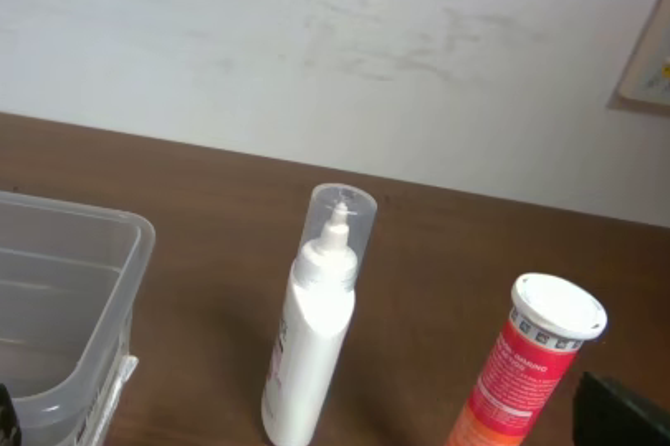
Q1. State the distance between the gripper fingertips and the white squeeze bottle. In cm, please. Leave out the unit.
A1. 14.4

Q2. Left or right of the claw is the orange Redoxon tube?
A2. right

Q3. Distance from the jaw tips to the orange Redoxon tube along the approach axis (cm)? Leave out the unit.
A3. 9.0

